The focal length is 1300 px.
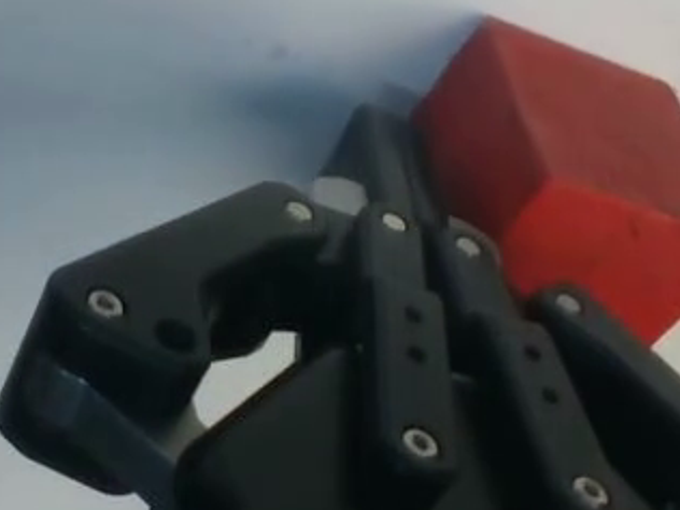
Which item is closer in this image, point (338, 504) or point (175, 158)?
point (338, 504)

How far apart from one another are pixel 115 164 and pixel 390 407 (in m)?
0.16

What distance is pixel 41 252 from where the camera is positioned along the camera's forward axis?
1.002 feet

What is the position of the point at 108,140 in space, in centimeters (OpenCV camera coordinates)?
(-5.1, -2.5, 28.6)

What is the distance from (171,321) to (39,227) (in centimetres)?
15.6

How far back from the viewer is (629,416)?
17.8cm

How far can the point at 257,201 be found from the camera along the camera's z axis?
18.5 cm

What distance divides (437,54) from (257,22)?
40 mm

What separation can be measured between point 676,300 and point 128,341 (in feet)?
0.40

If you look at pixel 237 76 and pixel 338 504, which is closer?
pixel 338 504

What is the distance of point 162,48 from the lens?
0.893ft

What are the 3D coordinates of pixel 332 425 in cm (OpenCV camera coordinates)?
(-0.1, 1.9, 14.7)

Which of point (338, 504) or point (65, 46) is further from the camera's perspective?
point (65, 46)

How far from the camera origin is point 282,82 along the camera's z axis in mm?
284

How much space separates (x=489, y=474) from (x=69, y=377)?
0.163 feet

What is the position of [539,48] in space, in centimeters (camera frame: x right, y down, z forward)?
(4.0, -4.2, 27.7)

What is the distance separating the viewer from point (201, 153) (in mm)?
295

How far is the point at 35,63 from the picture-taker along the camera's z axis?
26.8 centimetres

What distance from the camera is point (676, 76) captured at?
30.1cm

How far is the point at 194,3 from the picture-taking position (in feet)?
0.87
